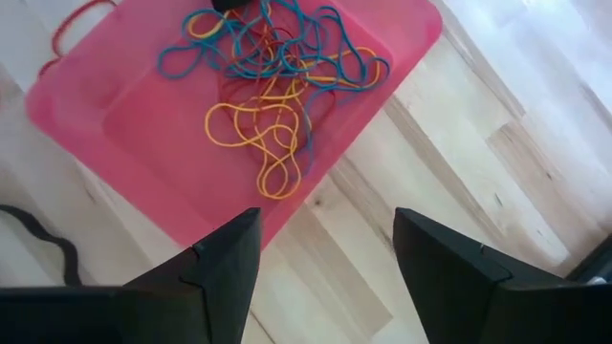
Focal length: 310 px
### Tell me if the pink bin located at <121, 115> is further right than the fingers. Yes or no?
no

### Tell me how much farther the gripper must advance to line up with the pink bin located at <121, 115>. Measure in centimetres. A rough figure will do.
about 17 centimetres

